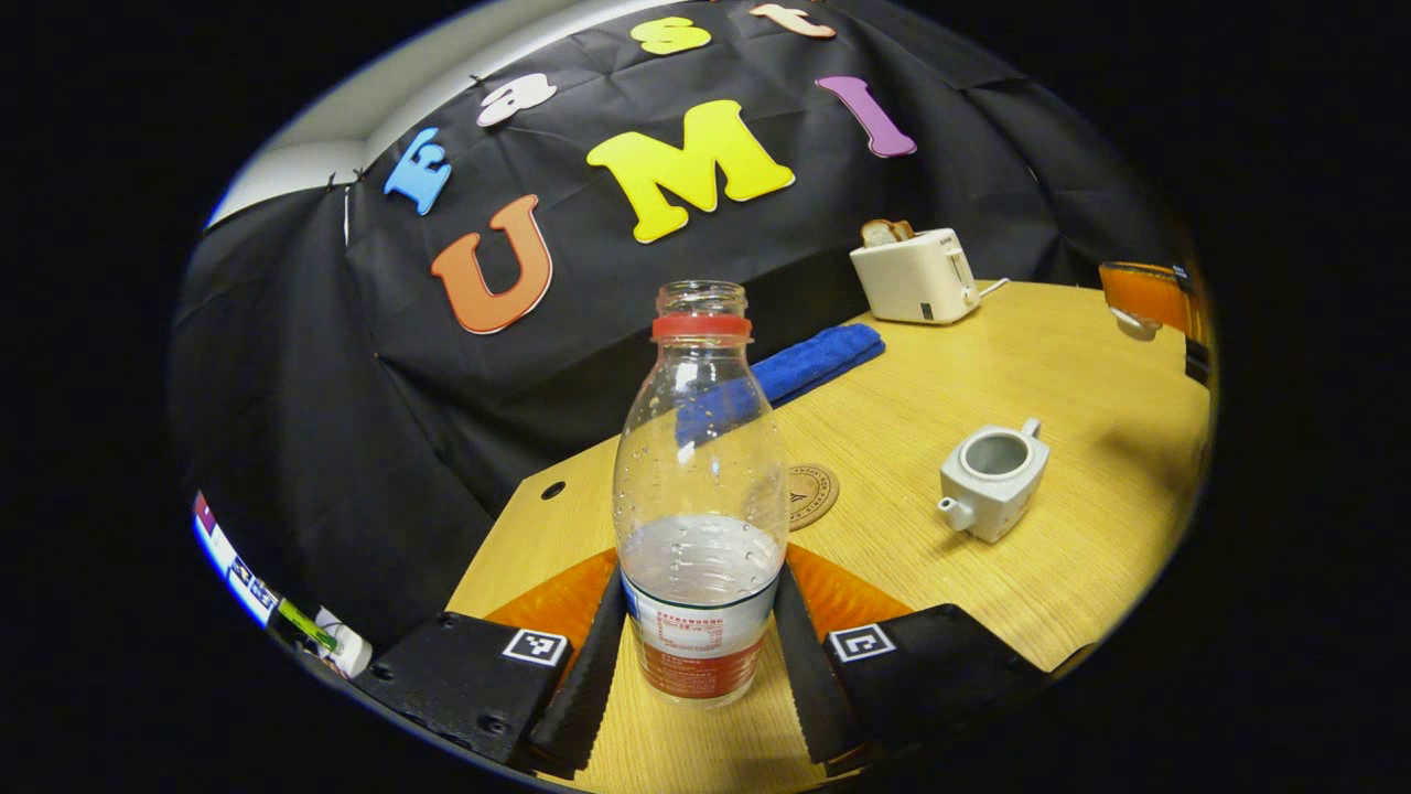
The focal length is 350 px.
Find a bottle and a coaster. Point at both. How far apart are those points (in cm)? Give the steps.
Bottle: at (699, 485), depth ≈ 9.4 cm
Coaster: at (810, 496), depth ≈ 27.6 cm
Gap in the image plane ≈ 11.2 cm
Depth gap = 27.6 - 9.4 = 18.2 cm
Distance = √(gap in the image plane² + depth gap²) = √(11.2² + 18.2²) = 21.4 cm
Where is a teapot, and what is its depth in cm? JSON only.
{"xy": [992, 480], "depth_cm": 13.0}
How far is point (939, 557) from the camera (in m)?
0.158
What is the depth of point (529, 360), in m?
0.637
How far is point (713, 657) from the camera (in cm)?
9.4
